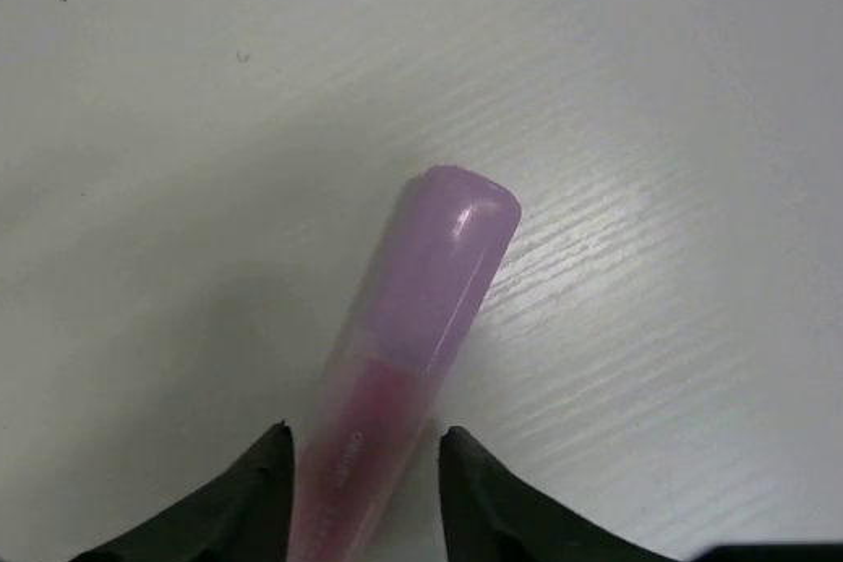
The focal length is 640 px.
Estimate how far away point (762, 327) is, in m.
0.15
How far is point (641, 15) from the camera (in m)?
0.15
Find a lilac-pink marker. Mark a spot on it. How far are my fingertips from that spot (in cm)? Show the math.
Where the fingertips would meet: pixel (366, 439), depth ≈ 14.9 cm
Lilac-pink marker: pixel (428, 277), depth ≈ 14.3 cm
Ahead = object depth - fingertip depth = 14.3 - 14.9 = -0.6 cm
Right of the fingertips ≈ 1.4 cm
Down from the fingertips ≈ -3.7 cm
Distance = sqrt(ahead^2 + right^2 + down^2) = sqrt((-0.6)^2 + 1.4^2 + (-3.7)^2) = 4.0 cm
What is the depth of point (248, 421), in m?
0.16
